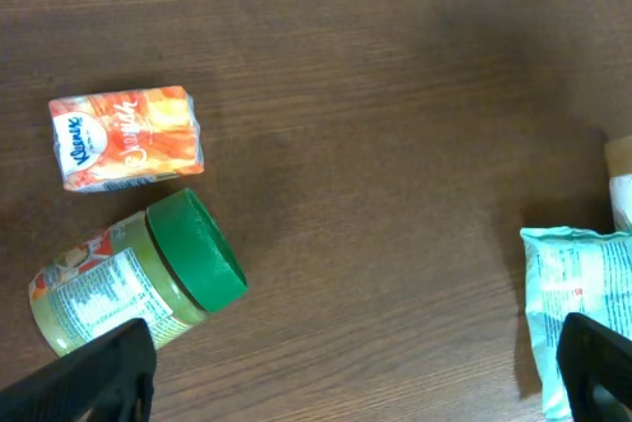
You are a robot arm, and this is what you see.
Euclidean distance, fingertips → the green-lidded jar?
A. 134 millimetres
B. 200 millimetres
A
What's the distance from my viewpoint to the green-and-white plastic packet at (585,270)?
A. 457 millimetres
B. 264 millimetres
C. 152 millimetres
B
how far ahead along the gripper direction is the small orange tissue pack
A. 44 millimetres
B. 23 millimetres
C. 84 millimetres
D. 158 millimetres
D
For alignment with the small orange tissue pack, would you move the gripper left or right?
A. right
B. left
B
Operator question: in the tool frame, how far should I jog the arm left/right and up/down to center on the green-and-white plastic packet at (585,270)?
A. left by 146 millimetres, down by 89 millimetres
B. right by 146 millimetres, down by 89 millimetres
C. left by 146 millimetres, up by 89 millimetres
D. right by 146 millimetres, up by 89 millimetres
B
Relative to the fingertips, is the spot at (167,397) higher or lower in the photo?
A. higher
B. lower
B
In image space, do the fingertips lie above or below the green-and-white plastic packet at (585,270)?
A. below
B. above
A
